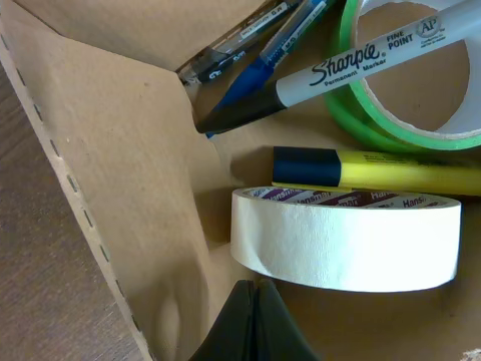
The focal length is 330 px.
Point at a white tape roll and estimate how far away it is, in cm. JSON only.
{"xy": [356, 241], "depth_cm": 9.9}
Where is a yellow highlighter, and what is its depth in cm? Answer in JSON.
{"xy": [321, 169], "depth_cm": 16.1}
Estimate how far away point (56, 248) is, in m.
0.192
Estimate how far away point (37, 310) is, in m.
0.194
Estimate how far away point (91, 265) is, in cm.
19.1
